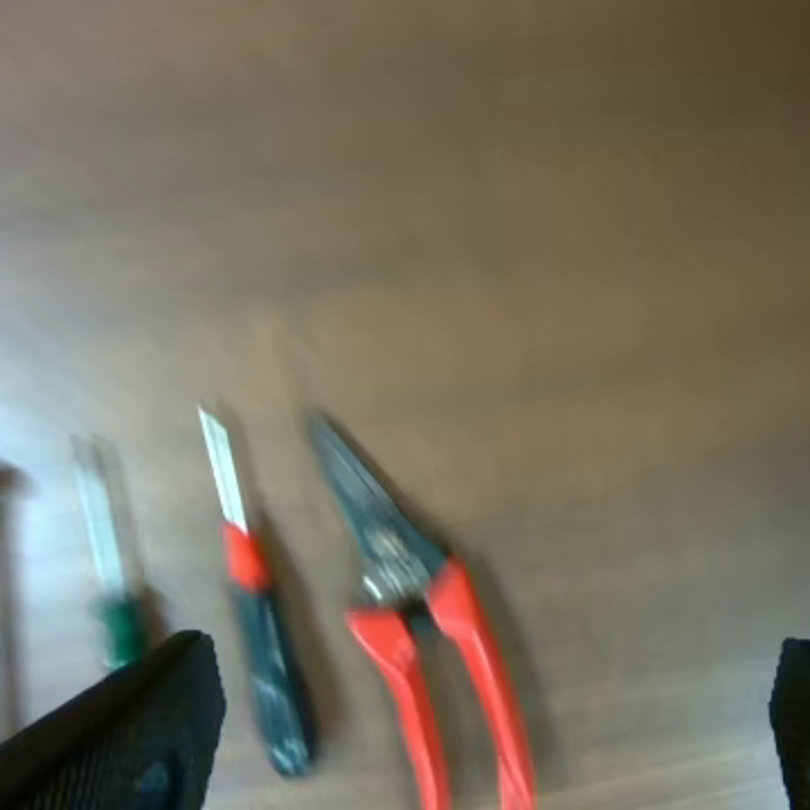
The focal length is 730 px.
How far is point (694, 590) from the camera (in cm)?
29.9
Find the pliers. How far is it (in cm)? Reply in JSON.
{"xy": [419, 595], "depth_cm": 28.5}
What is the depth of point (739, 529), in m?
0.301
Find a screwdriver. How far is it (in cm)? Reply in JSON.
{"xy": [280, 689], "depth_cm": 27.5}
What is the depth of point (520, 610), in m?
0.297
